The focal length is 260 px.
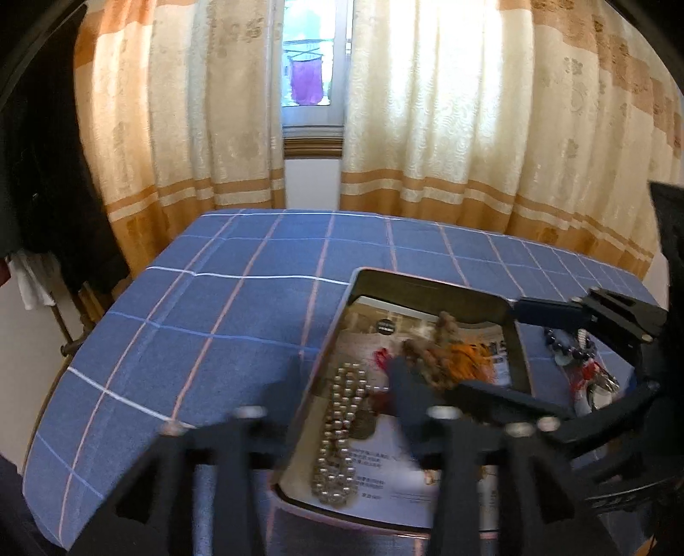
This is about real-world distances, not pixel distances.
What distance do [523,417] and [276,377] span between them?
170 mm

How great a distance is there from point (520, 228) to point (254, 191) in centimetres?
85.7

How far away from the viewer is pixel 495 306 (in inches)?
8.64

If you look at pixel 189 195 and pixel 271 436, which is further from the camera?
pixel 189 195

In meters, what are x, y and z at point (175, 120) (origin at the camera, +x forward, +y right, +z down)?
(0.537, -0.507, -0.524)

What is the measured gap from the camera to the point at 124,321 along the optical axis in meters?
0.22

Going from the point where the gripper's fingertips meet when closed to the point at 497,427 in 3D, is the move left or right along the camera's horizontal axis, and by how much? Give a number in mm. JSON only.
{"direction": "right", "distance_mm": 61}

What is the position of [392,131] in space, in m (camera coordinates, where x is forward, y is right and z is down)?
(0.631, 0.135, -0.463)

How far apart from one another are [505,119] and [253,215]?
0.76m

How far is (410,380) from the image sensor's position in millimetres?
97

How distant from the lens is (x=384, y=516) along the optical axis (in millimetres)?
112

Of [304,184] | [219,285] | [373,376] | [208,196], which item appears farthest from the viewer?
[304,184]

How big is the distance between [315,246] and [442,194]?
1.728 ft

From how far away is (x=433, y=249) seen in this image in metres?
0.36

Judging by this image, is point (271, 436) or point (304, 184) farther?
point (304, 184)

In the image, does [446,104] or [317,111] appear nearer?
[446,104]

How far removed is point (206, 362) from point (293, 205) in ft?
2.41

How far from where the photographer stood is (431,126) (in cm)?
56.5

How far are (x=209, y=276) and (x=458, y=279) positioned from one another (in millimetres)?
307

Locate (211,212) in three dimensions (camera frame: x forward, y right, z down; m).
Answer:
(0.456, -0.264, -0.163)

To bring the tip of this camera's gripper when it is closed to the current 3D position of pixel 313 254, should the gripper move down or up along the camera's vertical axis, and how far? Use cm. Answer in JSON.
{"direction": "up", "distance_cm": 8.6}

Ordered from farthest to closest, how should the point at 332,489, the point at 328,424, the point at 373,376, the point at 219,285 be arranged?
the point at 219,285, the point at 373,376, the point at 328,424, the point at 332,489

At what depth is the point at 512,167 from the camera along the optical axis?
0.61m

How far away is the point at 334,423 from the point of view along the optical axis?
15.7 cm

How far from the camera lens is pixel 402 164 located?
0.66 metres

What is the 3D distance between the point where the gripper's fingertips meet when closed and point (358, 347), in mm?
92

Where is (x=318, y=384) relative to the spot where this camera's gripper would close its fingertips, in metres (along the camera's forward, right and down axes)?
(0.048, -0.018, 0.029)
